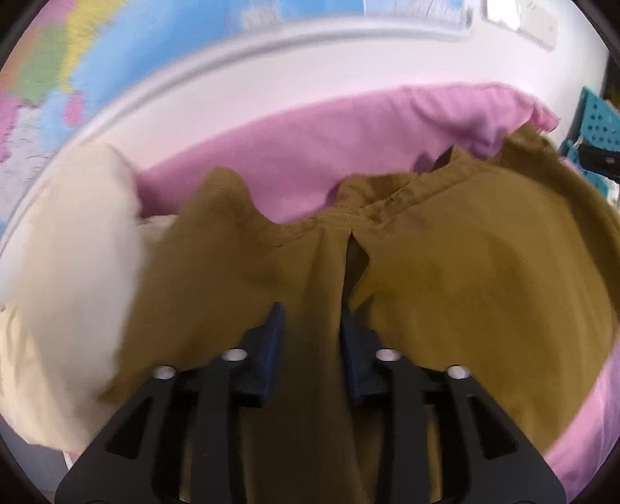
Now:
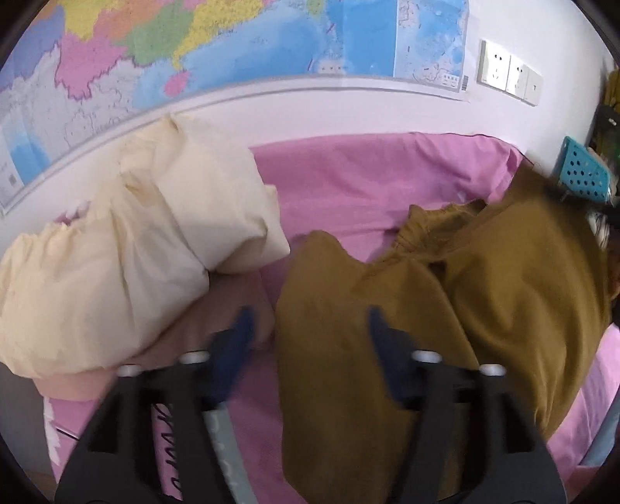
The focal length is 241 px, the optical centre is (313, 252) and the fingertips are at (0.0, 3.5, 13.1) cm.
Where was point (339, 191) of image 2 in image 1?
[310, 189]
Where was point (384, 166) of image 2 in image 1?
[373, 141]
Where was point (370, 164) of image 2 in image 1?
[351, 141]
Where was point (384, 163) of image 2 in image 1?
[370, 137]
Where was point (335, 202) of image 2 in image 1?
[307, 204]
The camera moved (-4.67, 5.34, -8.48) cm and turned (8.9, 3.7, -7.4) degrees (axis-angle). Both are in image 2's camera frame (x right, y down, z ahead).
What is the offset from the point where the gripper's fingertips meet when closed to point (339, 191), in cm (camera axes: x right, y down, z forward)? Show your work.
In image 1: (310, 189)
Lens distortion: small
Corrected for the turn = (310, 189) rotated by (-8.9, -3.7, 7.4) degrees = (300, 227)
Parallax in x = 300 - 339 = -39 px
Pixels from centre = 300 - 313 = -13 px
Depth = (focal length · move right - pixels from centre · move ahead) / parallax = (241 · (-4.67) - (-13) · (-8.48)) / (-39) = (-1125.47 - 110.24) / (-39) = -1235.71 / (-39) = 31.7 cm
Right of the camera ≈ 3.6 cm
Down from the camera ≈ -8.2 cm
From the fingertips = (right, down, depth) - fingertips = (3.6, -8.2, 31.7) - (0.0, 3.5, 13.1) = (3.6, -11.7, 18.6) cm
If I closed now, would that point be between the fingertips? no
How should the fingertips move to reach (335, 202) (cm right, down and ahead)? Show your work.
In image 1: (307, 204)
Lens distortion: small
Corrected for the turn = (307, 204) rotated by (-8.9, -3.7, 7.4) degrees = (295, 241)
Parallax in x = 295 - 335 = -40 px
Pixels from centre = 295 - 313 = -18 px
Depth = (focal length · move right - pixels from centre · move ahead) / parallax = (241 · (-4.67) - (-18) · (-8.48)) / (-40) = (-1125.47 - 152.64) / (-40) = -1278.11 / (-40) = 32.0 cm
Right of the camera = (x - centre x) · depth / focal length = (335 - 313) · 32.0 / 241 = 2.9 cm
Down from the camera = (y - centre y) · depth / focal length = (202 - 252) · 32.0 / 241 = -6.6 cm
From the fingertips = (right, down, depth) - fingertips = (2.9, -6.6, 32.0) - (0.0, 3.5, 13.1) = (2.9, -10.1, 18.9) cm
If I closed now, would that point be between the fingertips? no
